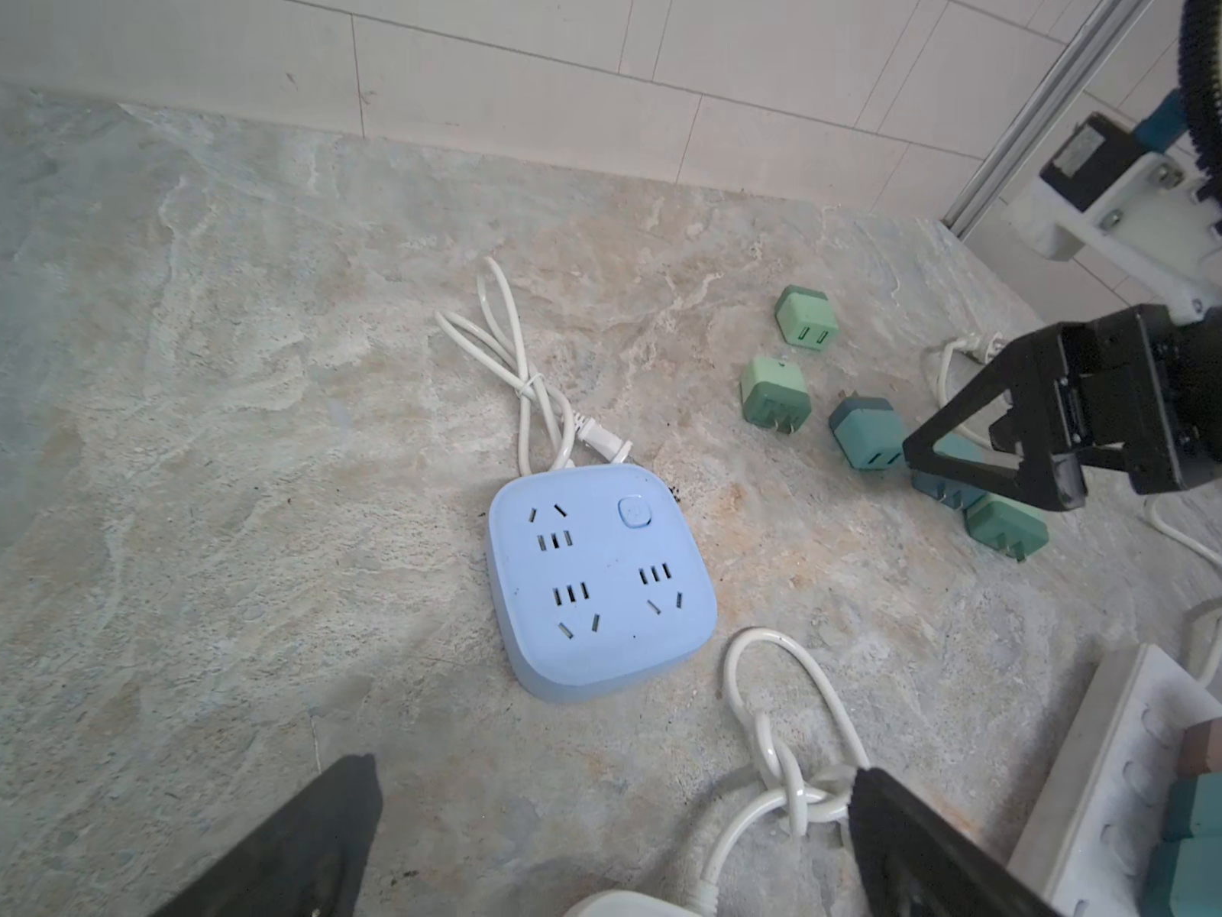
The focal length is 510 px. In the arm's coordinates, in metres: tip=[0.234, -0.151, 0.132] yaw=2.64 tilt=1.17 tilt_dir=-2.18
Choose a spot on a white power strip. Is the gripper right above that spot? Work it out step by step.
White power strip: at (1091, 835)
Where the gripper would land: (520, 864)
Error right in the image ≈ 0.246 m
Error up in the image ≈ 0.011 m
Image right, in the arm's axes = (cos(yaw), sin(yaw)) = (cos(2.64), sin(2.64)) = (-0.877, 0.481)
Image up, in the arm's axes = (-sin(yaw), cos(yaw)) = (-0.481, -0.877)
Move = error right * image right + error up * image up = 0.246 * (-0.877, 0.481) + 0.011 * (-0.481, -0.877) = (-0.221, 0.109) m
Goal = tip + move = (0.234, -0.151) + (-0.221, 0.109) = (0.013, -0.042) m
Length of the move = sqrt((-0.221)^2 + 0.109^2) = 0.246 m
Lined up (within 0.02 m)? 0.246 >= 0.02, so no
